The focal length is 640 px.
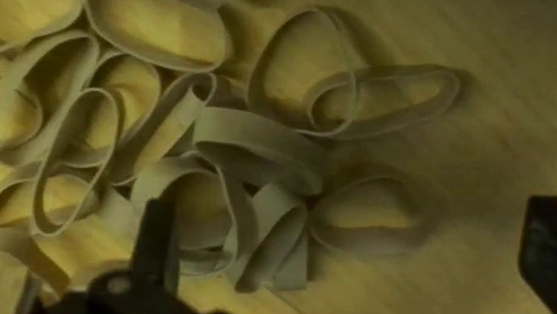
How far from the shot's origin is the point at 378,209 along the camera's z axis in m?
0.257

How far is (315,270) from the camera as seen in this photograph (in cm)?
26.6

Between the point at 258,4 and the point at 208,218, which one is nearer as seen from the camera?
the point at 258,4

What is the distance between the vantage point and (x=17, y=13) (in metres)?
0.212

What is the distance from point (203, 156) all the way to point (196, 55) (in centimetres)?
3.6

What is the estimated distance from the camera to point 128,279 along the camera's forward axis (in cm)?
11.5

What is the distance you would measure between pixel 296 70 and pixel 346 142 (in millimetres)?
35

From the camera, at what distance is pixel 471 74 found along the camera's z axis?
236 mm

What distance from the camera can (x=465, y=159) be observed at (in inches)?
9.84

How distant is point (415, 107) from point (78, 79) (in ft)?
0.406

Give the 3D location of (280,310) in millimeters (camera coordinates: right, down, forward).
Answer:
(0, 66, 275)

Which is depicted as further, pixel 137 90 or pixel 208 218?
pixel 208 218

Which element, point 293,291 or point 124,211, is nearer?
point 124,211

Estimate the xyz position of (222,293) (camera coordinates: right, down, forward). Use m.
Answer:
(-0.024, 0.058, 0.268)

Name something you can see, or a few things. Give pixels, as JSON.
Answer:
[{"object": "rubber bands", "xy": [254, 140]}]

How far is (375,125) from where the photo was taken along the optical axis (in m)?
0.239

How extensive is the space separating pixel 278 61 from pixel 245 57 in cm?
1.2

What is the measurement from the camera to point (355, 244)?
25.5cm
